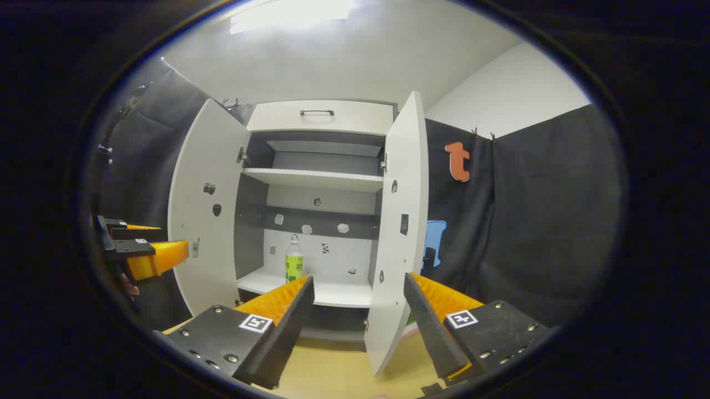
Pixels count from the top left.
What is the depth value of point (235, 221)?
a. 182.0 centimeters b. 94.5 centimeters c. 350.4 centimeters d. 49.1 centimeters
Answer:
d
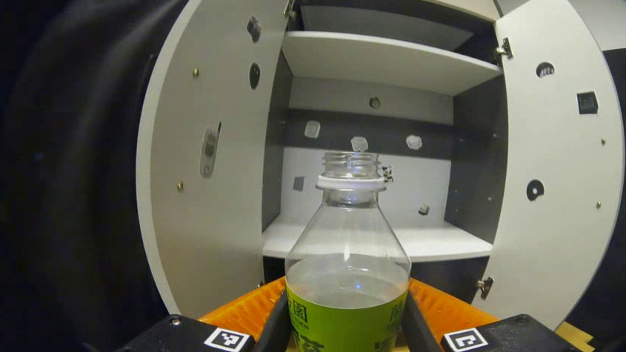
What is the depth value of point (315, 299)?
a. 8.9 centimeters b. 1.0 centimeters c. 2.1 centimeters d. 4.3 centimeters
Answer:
a
